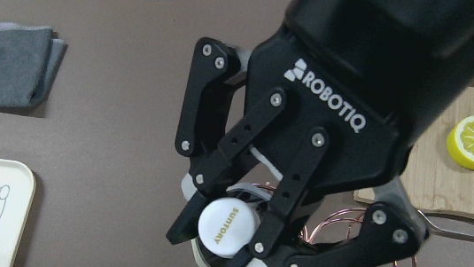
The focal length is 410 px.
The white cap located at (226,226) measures 2.9 cm across.
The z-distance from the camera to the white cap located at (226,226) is 20.9 cm.
